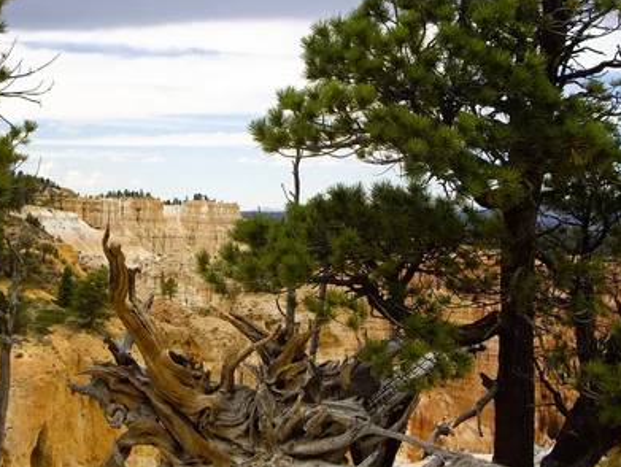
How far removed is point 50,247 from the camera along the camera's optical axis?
123 feet

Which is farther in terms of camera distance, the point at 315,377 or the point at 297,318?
the point at 297,318

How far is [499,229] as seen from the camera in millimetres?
8722

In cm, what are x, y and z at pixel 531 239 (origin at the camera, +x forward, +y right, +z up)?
(910, 239, -6)

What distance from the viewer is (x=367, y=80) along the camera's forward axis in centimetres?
826

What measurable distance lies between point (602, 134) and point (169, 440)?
5.88 metres

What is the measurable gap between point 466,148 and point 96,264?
4455 centimetres

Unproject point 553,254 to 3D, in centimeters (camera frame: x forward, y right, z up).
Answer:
(868, 251, -22)

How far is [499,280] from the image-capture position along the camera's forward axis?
9.25 m

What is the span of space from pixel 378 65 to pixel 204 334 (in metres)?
26.1

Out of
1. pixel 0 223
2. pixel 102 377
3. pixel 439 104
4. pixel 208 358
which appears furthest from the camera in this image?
pixel 208 358

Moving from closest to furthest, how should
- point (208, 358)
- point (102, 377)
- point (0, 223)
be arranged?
point (0, 223), point (102, 377), point (208, 358)

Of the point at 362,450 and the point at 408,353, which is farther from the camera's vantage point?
the point at 362,450

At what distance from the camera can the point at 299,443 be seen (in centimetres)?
916

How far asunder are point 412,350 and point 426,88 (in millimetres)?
2525

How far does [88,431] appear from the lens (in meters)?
27.1

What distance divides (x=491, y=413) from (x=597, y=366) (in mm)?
28042

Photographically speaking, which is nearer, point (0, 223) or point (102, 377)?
point (0, 223)

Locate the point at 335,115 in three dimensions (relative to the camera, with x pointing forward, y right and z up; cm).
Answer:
(805, 25, 114)

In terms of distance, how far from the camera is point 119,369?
32.2 feet

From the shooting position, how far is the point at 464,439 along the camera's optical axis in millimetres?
33146

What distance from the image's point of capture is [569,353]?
8957mm

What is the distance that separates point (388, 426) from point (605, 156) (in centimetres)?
428
